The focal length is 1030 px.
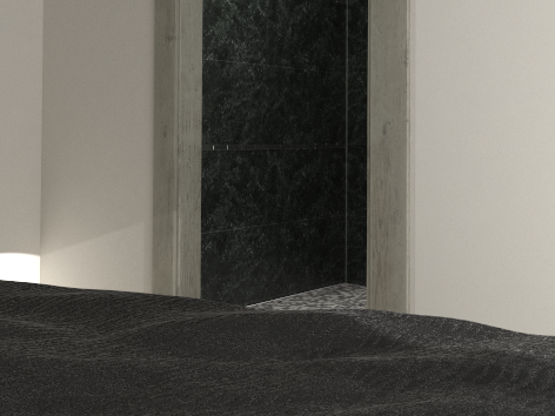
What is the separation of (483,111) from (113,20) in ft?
7.12

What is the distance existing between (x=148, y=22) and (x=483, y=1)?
185 centimetres

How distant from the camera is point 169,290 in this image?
484 centimetres

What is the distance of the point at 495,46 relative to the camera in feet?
11.8

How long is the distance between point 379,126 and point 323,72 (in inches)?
152

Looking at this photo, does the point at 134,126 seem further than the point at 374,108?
Yes

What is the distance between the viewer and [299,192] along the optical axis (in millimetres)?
7505

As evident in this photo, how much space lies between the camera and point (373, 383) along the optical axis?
147 centimetres

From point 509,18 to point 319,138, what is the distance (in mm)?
4154

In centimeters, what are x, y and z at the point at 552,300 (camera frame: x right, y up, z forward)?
(96, -33, 355)

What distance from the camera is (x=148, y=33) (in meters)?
4.90

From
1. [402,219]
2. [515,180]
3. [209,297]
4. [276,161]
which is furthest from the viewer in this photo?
[276,161]

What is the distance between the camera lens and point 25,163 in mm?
5464

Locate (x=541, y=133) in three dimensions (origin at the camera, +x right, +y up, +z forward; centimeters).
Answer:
(93, 26, 353)

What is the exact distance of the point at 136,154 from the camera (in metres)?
4.99

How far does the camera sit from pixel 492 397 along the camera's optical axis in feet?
4.46

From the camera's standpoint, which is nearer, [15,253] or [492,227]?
[492,227]

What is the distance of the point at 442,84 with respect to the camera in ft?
12.3

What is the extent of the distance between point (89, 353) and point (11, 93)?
12.6 ft

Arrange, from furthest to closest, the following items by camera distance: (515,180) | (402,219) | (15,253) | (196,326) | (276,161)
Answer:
(276,161) → (15,253) → (402,219) → (515,180) → (196,326)

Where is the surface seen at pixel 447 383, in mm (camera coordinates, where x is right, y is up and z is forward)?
(239, -247, 1457)

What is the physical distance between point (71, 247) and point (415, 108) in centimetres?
227

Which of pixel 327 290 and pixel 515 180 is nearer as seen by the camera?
pixel 515 180
